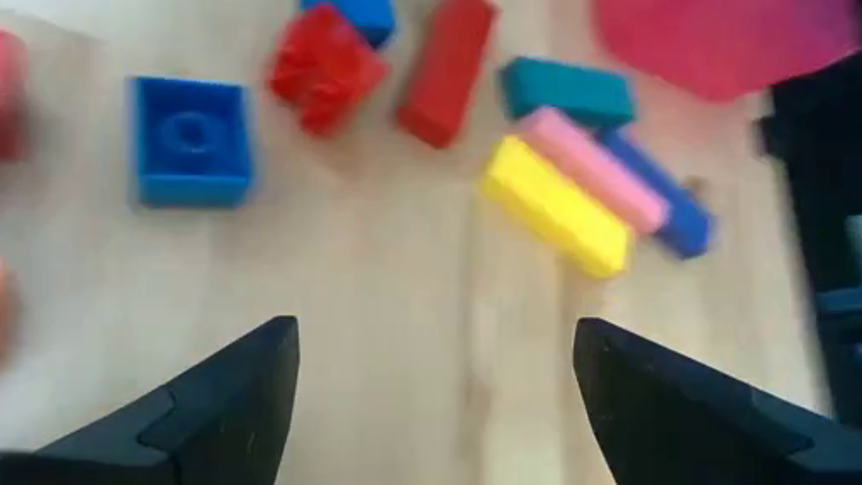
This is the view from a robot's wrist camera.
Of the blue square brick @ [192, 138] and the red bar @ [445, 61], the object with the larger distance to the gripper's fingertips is the red bar.
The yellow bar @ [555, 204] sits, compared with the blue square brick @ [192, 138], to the right in the photo.
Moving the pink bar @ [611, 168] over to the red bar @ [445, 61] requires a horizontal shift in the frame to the left.
